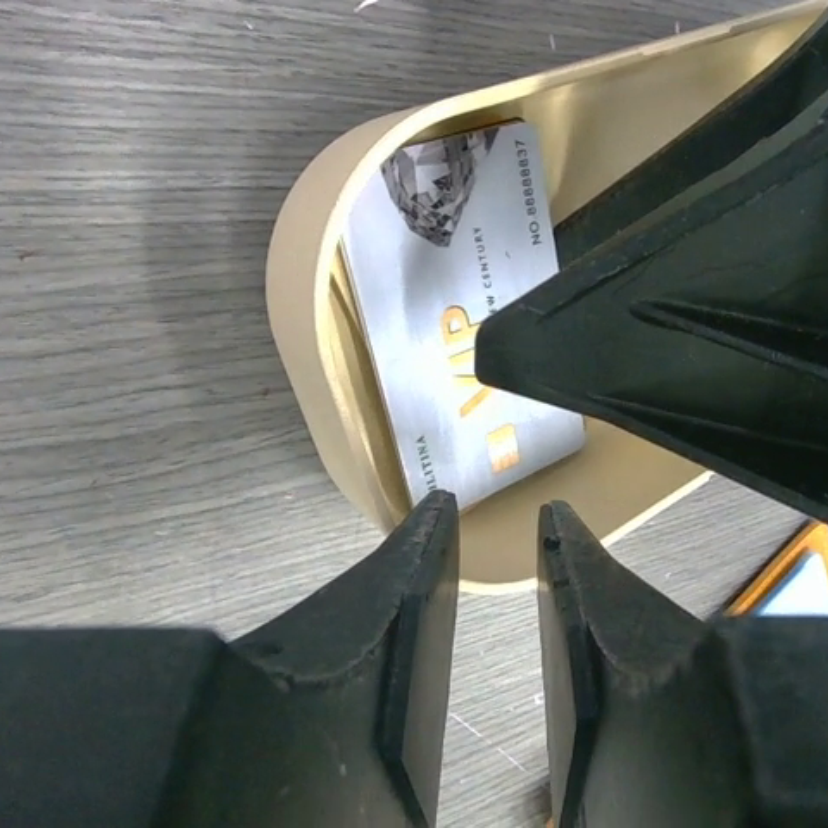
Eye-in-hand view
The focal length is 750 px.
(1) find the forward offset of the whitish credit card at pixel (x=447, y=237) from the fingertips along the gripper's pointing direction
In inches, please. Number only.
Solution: 2.2
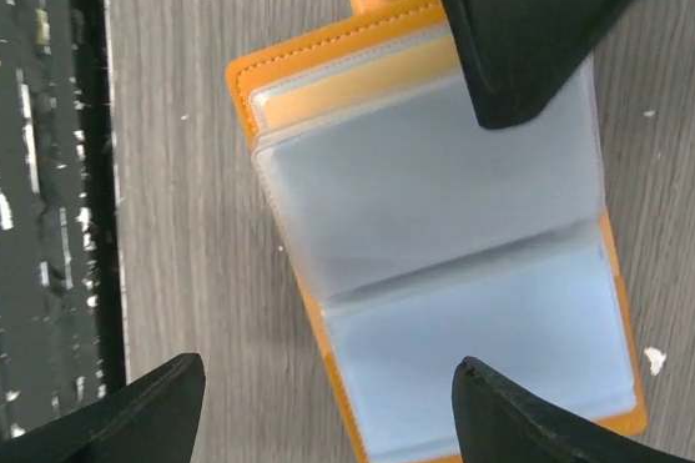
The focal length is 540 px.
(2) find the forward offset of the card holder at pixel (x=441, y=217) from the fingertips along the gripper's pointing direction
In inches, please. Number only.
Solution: 1.8
